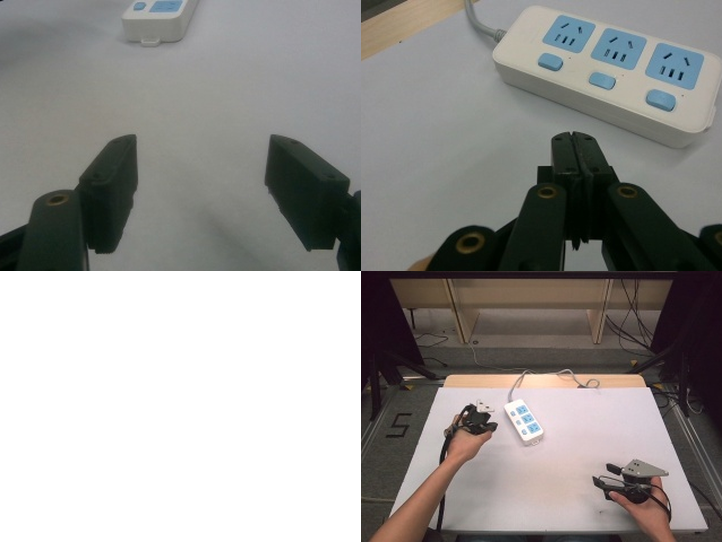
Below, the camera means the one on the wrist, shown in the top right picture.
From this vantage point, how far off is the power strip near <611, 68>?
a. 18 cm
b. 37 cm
a
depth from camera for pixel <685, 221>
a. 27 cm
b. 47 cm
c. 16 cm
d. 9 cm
c
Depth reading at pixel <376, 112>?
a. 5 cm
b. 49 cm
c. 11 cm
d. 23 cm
d
